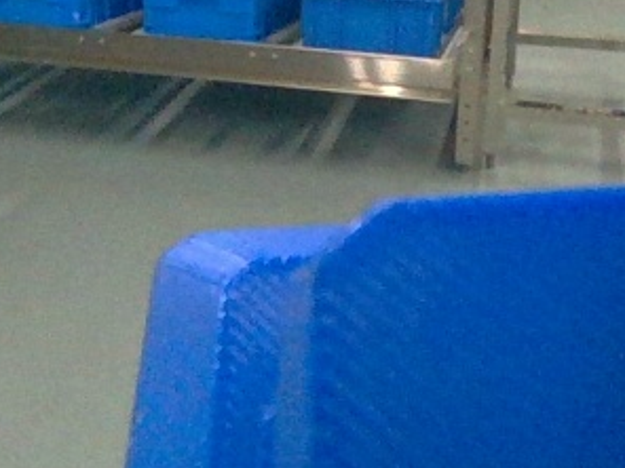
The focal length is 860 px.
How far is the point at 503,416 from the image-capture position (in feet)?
0.203

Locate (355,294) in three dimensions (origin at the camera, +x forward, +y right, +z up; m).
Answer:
(0.063, 0.003, -0.004)

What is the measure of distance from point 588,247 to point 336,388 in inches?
0.87

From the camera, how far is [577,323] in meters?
0.063

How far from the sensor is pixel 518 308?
0.063m

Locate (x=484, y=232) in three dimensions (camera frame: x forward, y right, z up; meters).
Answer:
(0.065, 0.013, 0.000)

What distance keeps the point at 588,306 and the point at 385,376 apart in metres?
0.016

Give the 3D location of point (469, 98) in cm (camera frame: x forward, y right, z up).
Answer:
(216.0, 40.4, 35.1)

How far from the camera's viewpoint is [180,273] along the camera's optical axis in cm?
8.1

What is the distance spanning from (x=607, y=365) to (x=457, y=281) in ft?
0.042

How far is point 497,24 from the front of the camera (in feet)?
6.839

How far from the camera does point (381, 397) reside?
62 millimetres

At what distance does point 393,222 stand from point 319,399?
0.046 feet

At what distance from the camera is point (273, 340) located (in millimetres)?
68

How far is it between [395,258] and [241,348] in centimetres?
1.6

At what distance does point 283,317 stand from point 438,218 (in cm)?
1.4

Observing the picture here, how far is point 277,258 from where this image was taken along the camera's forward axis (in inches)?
3.00

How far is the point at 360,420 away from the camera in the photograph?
0.061m
